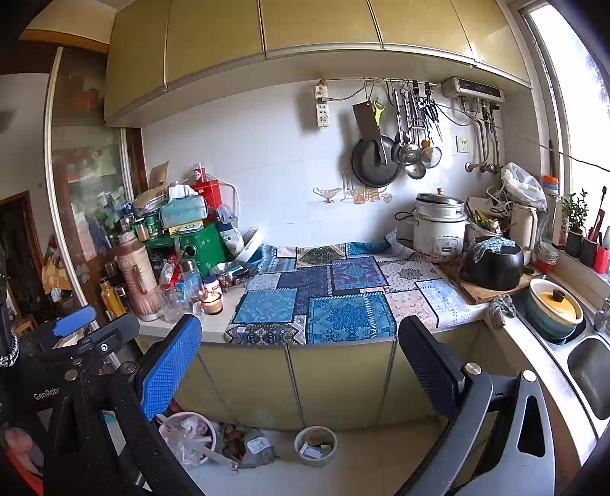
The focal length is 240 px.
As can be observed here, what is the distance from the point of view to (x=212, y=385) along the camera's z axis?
32.14 inches

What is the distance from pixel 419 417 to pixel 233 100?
5.889ft

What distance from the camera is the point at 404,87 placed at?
0.776m

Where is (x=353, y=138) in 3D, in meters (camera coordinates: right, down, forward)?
(0.249, -0.507, 0.945)

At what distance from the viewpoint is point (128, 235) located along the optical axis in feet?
2.172

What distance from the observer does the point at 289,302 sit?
2.590 ft

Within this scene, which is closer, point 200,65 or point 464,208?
point 200,65

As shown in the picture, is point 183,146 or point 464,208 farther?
point 183,146

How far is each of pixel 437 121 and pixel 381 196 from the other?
1.517ft

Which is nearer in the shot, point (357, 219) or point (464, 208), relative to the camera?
point (464, 208)

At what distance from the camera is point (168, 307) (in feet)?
2.313

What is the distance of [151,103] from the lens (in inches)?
27.64

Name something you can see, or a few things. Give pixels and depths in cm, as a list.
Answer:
- bowl (315, 445): 77.5 cm

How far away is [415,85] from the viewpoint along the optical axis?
74.9 cm

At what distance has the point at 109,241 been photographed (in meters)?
0.878

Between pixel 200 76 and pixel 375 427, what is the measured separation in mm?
1737

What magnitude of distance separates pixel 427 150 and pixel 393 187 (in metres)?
0.250

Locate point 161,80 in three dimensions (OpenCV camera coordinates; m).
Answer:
(-0.533, -0.668, 0.612)
